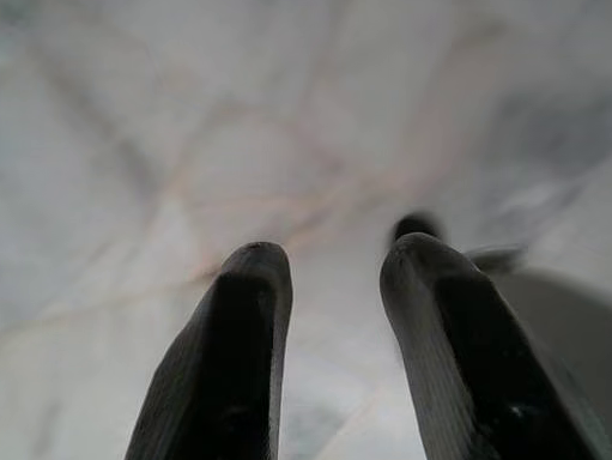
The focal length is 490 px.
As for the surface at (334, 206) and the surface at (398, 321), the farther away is the surface at (334, 206).
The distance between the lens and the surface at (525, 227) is 0.62 m.
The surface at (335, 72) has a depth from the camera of 0.65 m.
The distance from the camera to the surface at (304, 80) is 0.66 m.
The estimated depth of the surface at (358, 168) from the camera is 0.65 m.
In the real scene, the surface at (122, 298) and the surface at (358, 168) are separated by 0.40 m, point to point.
